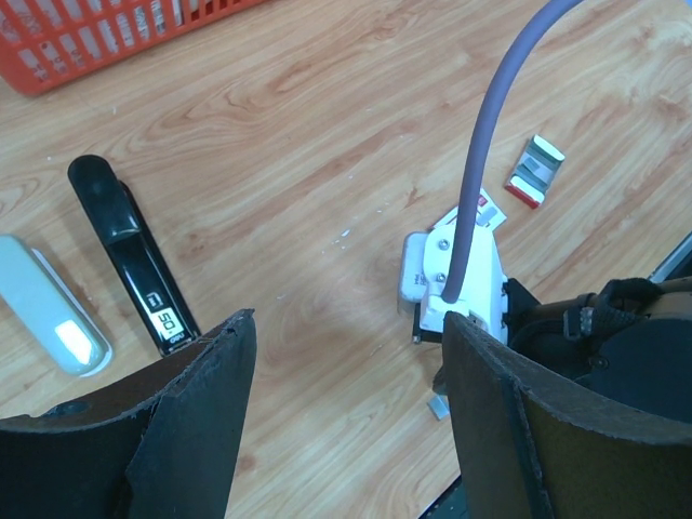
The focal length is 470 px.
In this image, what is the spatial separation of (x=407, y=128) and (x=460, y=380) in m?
0.36

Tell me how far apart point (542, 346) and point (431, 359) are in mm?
144

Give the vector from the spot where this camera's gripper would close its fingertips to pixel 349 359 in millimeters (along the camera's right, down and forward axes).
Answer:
(2, 61, 225)

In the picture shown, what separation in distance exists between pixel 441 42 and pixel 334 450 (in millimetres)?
413

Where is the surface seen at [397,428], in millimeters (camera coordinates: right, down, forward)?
(41, 134, 367)

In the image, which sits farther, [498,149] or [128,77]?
[498,149]

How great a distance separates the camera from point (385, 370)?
0.38 m

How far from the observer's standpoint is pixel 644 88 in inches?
21.27

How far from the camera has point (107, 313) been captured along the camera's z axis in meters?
0.35

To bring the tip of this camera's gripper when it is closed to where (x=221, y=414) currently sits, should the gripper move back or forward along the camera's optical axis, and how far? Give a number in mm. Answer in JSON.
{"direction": "back", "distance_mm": 43}

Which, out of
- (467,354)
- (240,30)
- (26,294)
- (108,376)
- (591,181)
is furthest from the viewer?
(591,181)

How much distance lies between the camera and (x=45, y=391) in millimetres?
323

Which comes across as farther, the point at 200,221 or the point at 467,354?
the point at 200,221

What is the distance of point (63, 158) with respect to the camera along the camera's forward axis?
37.2 cm

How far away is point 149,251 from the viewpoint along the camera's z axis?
1.049 ft

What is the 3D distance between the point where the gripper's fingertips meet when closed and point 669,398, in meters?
0.14

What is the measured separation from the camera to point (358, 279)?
39.6 centimetres

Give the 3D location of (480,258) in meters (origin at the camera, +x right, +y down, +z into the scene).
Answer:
(0.066, 0.000, 0.229)

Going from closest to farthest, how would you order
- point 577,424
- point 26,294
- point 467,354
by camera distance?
point 577,424 < point 467,354 < point 26,294

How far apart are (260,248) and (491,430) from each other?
1.015ft

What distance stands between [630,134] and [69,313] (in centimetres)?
56.6

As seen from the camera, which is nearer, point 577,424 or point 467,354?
point 577,424

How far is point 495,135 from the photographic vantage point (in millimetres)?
472

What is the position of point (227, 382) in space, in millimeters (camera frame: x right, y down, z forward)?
(-28, 29, 111)

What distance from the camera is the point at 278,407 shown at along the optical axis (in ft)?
1.16

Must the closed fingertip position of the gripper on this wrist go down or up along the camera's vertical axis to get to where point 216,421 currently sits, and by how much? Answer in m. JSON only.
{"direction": "down", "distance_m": 0.017}

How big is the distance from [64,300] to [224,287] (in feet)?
0.36
